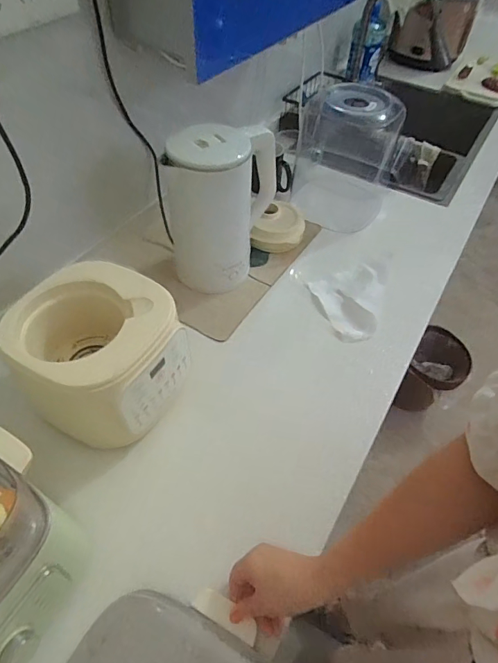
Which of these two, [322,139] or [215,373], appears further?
[322,139]

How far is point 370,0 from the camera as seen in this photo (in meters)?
1.181

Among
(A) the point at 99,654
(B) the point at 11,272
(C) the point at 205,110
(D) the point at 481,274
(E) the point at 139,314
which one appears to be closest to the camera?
(A) the point at 99,654

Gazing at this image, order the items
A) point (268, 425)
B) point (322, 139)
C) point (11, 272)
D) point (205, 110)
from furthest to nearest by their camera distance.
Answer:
point (205, 110) > point (322, 139) > point (11, 272) > point (268, 425)

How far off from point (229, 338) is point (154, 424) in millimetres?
204

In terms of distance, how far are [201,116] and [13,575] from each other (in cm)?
143.4

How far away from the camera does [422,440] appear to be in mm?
1376

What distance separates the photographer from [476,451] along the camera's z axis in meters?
0.361

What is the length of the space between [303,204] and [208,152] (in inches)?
16.40

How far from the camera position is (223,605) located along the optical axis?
1.542ft

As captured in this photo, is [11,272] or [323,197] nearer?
[11,272]

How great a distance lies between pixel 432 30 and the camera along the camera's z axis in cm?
129.3

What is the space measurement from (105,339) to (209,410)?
191mm

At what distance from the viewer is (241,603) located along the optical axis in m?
0.455

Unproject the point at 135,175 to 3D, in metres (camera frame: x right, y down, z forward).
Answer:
(-0.210, -0.288, 0.784)

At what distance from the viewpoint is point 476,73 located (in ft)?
4.992

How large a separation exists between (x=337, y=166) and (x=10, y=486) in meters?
0.969

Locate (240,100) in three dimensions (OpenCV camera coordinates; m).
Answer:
(-0.029, -0.777, 1.430)

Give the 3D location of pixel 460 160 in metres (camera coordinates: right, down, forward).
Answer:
(0.579, -0.467, 1.159)

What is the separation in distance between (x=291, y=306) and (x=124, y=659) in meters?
0.553

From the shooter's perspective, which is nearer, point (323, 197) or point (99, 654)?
point (99, 654)

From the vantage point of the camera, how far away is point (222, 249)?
31.41 inches

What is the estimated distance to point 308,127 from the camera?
1.001m
